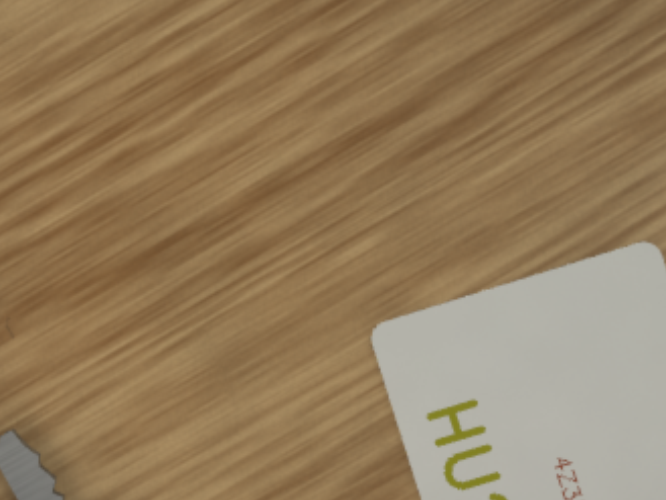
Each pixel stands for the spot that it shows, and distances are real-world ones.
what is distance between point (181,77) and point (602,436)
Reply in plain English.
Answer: About 100 mm apart.
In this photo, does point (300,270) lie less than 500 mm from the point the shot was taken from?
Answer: yes
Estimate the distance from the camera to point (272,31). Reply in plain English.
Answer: Looks like 228 mm.
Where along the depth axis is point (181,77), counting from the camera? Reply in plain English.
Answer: Roughly 227 mm from the viewpoint.
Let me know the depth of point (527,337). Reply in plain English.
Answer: About 232 mm.
